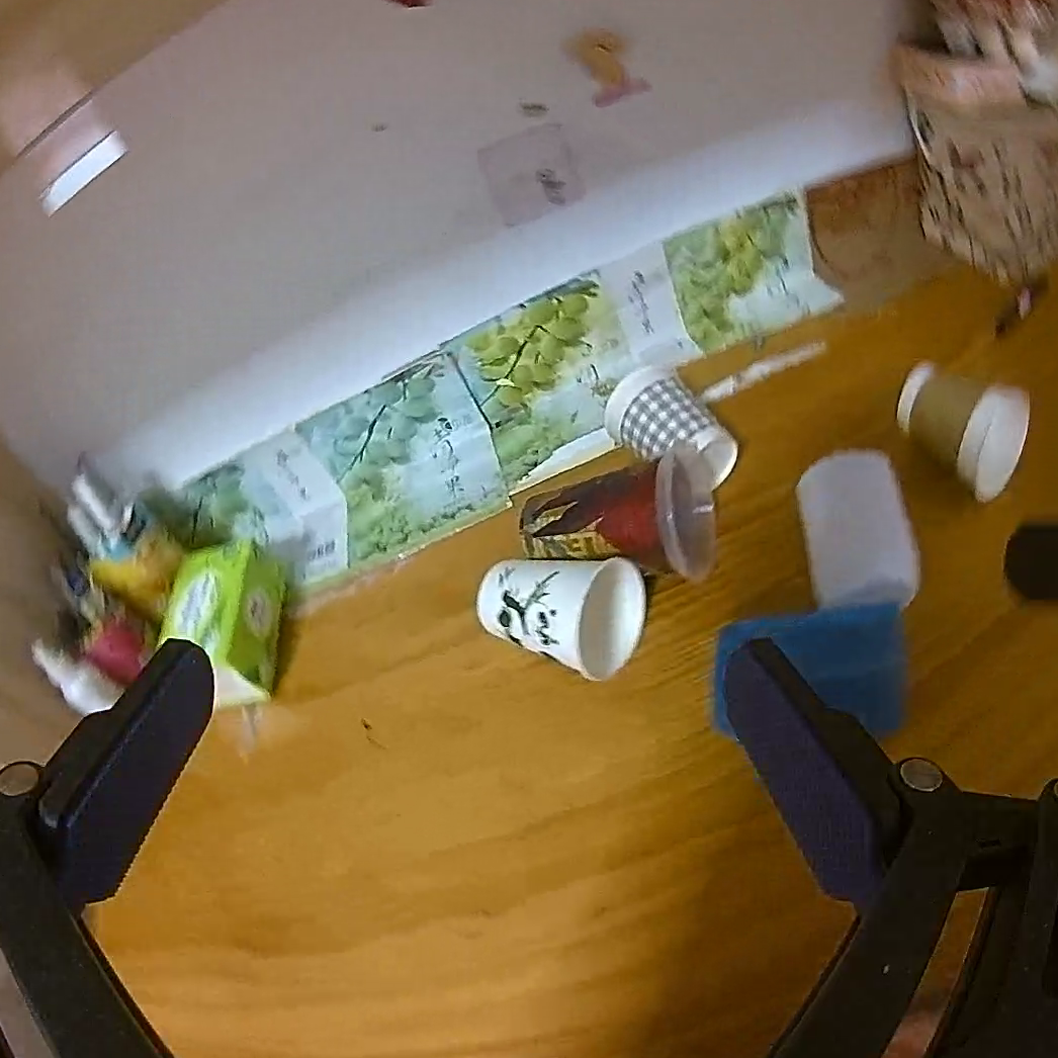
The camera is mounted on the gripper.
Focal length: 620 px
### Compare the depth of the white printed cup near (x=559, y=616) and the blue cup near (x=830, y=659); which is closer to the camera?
Pretty sure it's the blue cup.

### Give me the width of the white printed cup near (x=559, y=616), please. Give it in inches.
Approximately 2.3 in.

